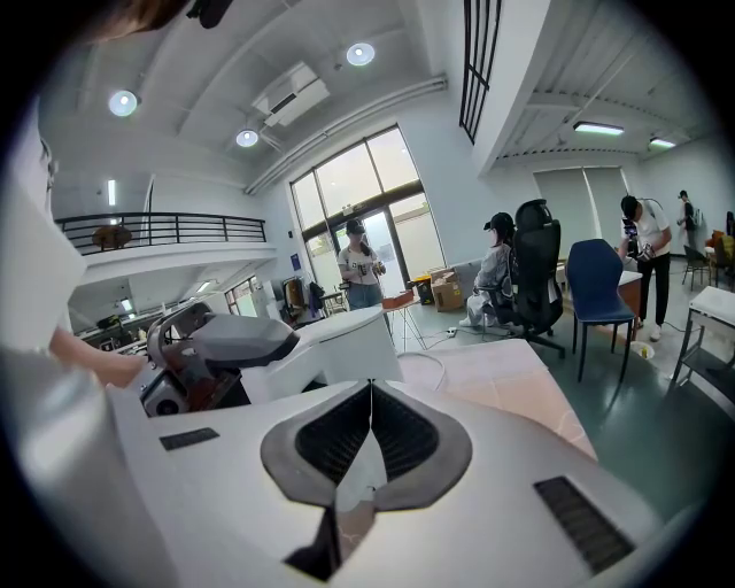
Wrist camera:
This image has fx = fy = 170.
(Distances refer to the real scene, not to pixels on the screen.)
The distance separating point <331, 307> and point <391, 193> is roughly 3.29 m.
Along the camera's viewing axis, point <331, 307> is 4.67 m out.
The distance from the camera to point <463, 273> is 3.10 m.
Out of point <391, 193> and point <512, 293>, closest to the camera is point <512, 293>.
Between point <387, 196> and point <334, 371>, the one closer to the camera is point <334, 371>.
The camera is separated from point <250, 156> by 3.94 m.
The Euclidean distance from point <463, 273> to point <512, 293> measures 2.24 m.
Point <387, 196> lies at a distance from point <250, 156> of about 4.60 m.
